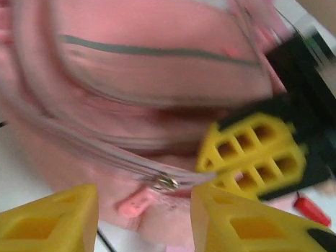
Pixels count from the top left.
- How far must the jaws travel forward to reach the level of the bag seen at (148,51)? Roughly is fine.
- 17 centimetres
